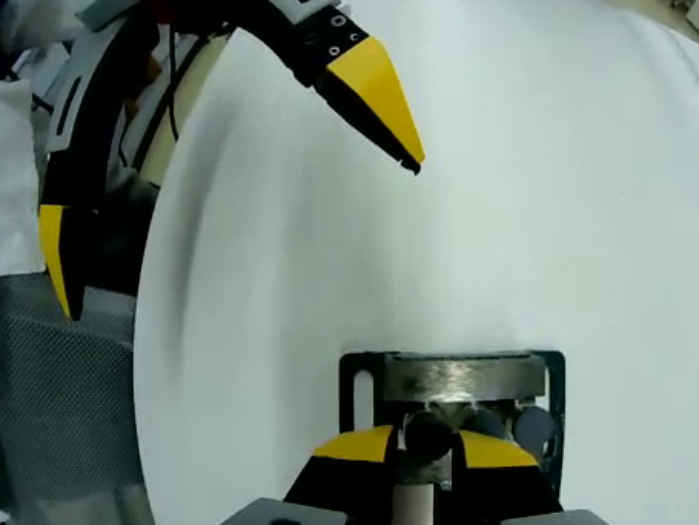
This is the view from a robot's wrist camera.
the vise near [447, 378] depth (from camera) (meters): 0.131
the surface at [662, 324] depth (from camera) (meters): 0.149
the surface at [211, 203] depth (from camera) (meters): 0.239
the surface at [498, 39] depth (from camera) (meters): 0.243
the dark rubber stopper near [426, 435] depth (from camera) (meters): 0.108
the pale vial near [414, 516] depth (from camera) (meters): 0.133
